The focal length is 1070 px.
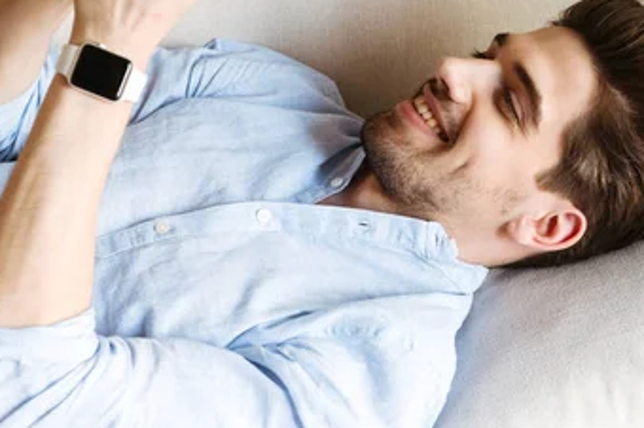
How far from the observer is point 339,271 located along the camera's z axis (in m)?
1.25

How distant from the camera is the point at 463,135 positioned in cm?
126

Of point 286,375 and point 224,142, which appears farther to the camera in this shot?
point 224,142

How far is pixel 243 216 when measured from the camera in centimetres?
124

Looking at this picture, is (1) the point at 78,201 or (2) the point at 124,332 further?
(2) the point at 124,332

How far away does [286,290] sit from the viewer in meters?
1.21

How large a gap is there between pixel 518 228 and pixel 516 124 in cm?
12

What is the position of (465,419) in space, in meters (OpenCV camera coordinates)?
(0.16, 0.22, 1.18)

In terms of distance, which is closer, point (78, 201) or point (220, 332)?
point (78, 201)

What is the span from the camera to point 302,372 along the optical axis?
1.12 meters

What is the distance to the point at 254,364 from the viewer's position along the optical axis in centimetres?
115

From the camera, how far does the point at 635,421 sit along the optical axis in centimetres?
117

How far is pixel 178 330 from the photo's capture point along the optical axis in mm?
1162

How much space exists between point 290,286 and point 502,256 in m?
0.28

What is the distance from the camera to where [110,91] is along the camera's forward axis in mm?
947

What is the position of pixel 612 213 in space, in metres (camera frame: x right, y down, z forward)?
(0.34, 0.00, 1.27)

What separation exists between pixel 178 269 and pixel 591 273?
0.48 metres

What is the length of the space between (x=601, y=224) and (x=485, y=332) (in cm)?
19

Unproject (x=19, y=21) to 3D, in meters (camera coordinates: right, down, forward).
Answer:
(-0.34, -0.22, 1.18)

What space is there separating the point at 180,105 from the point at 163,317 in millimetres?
302

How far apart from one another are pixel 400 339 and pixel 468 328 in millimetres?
159
